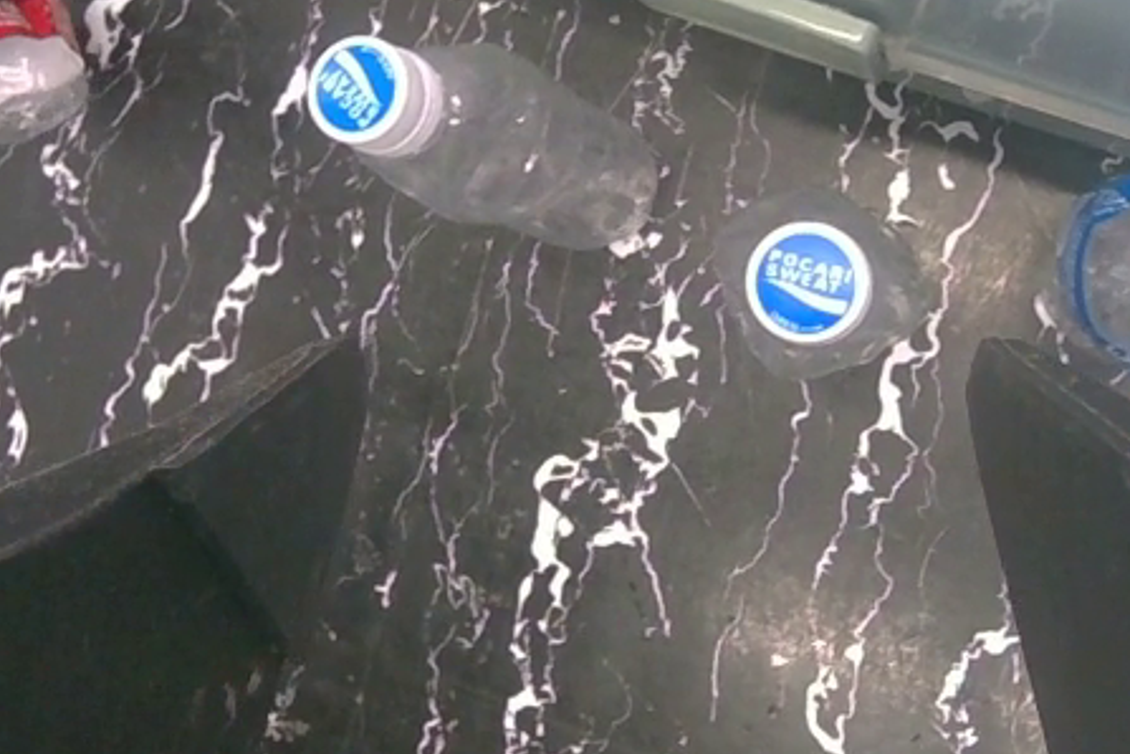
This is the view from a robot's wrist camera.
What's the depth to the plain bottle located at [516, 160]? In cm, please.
approximately 34.7 centimeters
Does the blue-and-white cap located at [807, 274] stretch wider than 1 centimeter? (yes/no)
yes
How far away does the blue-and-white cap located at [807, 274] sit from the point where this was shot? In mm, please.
approximately 265 millimeters
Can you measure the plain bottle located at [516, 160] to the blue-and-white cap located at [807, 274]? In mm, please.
approximately 121 millimeters
